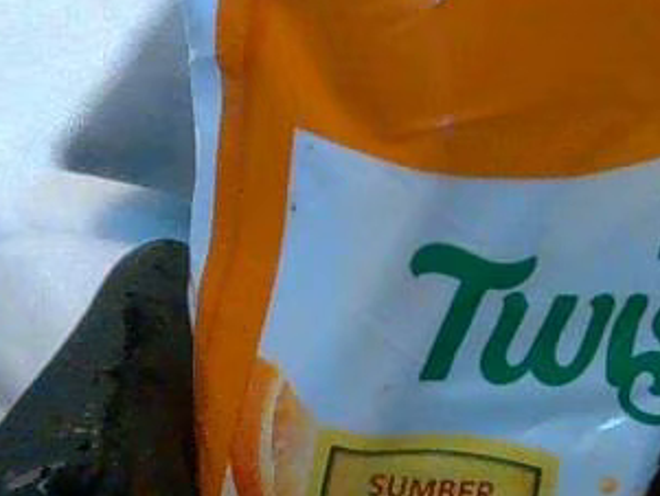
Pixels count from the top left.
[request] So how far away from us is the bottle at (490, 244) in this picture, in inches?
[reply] About 2.3 in.
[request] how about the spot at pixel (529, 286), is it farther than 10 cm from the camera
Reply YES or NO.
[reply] NO
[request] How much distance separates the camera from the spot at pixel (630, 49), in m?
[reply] It's roughly 0.056 m from the lens.
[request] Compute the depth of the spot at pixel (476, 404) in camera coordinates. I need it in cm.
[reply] That's 6.1 cm.
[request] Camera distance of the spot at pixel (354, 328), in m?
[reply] Around 0.059 m.
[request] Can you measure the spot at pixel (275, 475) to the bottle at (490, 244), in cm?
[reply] ~2.2 cm
